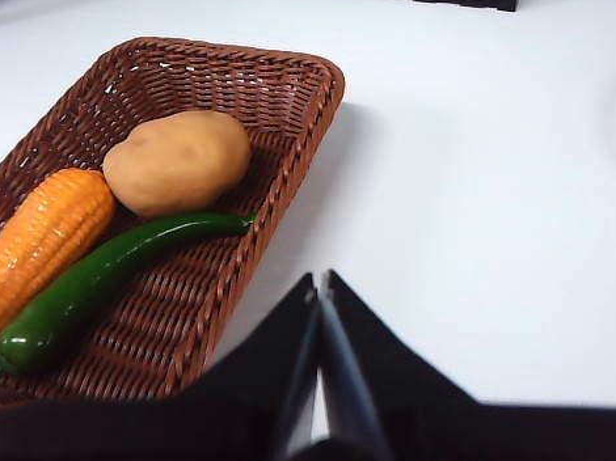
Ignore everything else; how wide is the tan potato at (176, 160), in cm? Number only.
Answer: 6
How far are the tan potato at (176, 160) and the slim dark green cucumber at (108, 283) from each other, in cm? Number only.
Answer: 8
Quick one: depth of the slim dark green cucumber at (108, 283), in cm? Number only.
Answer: 34
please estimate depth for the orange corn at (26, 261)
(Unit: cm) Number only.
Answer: 33
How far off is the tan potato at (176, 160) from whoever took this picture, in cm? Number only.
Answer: 36
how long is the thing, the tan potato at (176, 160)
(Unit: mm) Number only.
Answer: 90
